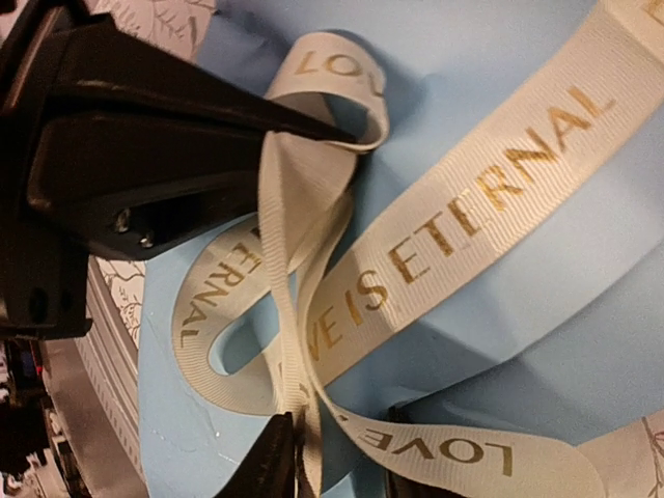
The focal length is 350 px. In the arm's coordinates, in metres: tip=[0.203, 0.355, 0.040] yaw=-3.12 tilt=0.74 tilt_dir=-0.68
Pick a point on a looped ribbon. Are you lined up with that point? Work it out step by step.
Looped ribbon: at (607, 73)
Going straight down, the gripper lands at: (338, 428)
Gap right in the image ≈ 0.072 m
Gap up in the image ≈ 0.086 m
Image right, in the arm's axes = (cos(yaw), sin(yaw)) = (cos(-3.12), sin(-3.12)) = (-1.000, -0.022)
Image up, in the arm's axes = (-sin(yaw), cos(yaw)) = (0.022, -1.000)
Move = gap right · image right + gap up · image up = 0.072 · (-1.000, -0.022) + 0.086 · (0.022, -1.000) = (-0.070, -0.088) m
New position = tip + move = (0.203, 0.355) + (-0.070, -0.088) = (0.133, 0.267) m
Length of the move = √((-0.070)² + (-0.088)²) = 0.112 m
Lined up (within 0.02 m)? 0.112 ≥ 0.02, so no
